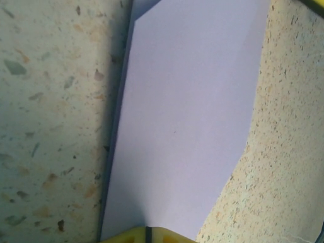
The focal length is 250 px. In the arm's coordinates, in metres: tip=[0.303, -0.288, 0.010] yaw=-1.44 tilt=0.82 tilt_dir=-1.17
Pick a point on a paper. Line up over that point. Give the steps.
Paper: at (189, 126)
Spot straight below the gripper: (142, 237)
Gap right in the picture: about 0.026 m
Gap up in the picture: about 0.041 m
Picture right, in the arm's axes = (cos(yaw), sin(yaw)) = (cos(-1.44), sin(-1.44)) = (0.130, -0.991)
Picture up, in the arm's axes = (-sin(yaw), cos(yaw)) = (0.991, 0.130)
Move = gap right * picture right + gap up * picture up = 0.026 * (0.130, -0.991) + 0.041 * (0.991, 0.130) = (0.044, -0.020) m
New position = tip + move = (0.303, -0.288) + (0.044, -0.020) = (0.347, -0.308) m
Length of the move = sqrt(0.044^2 + (-0.020)^2) = 0.048 m
Lined up to begin with (within 0.02 m)? 0.048 >= 0.02, so no
